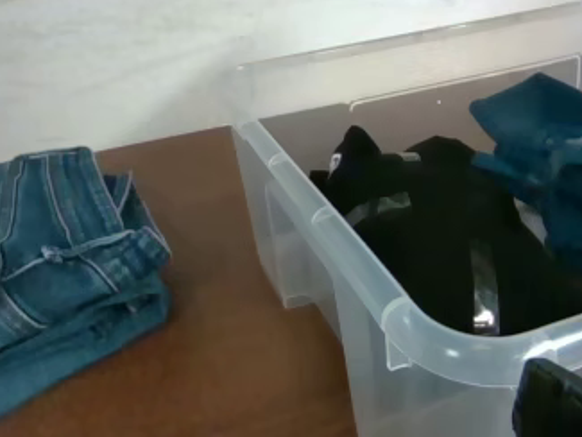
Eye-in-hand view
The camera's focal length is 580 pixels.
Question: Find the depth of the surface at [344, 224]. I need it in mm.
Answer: Close to 209 mm.

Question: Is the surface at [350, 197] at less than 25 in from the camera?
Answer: yes

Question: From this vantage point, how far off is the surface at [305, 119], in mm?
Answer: The camera is 395 mm from the surface at [305, 119].

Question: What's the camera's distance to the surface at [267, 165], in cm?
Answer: 25.2 cm from the camera.

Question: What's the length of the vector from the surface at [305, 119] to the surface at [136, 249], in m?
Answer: roughly 0.145 m

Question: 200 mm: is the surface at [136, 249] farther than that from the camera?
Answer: yes

